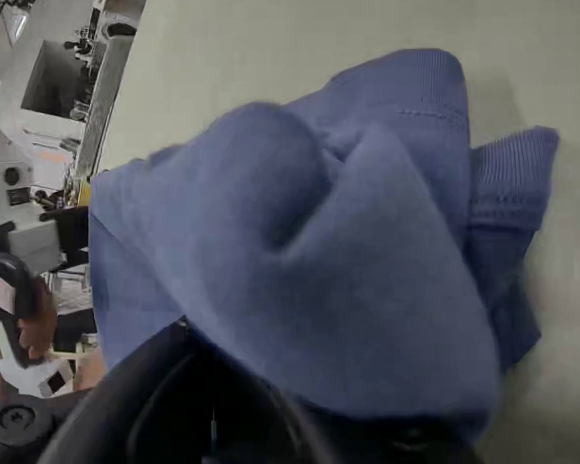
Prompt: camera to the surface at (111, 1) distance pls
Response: 5.0 ft

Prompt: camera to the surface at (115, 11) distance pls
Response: 5.4 ft

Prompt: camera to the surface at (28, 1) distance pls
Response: 10.6 ft

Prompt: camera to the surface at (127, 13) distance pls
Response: 5.6 ft

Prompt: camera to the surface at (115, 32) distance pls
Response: 6.3 ft

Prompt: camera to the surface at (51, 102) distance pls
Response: 16.2 ft

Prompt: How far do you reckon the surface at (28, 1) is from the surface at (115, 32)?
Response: 19.7 ft

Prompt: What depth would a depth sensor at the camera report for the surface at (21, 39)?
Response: 11.3 ft

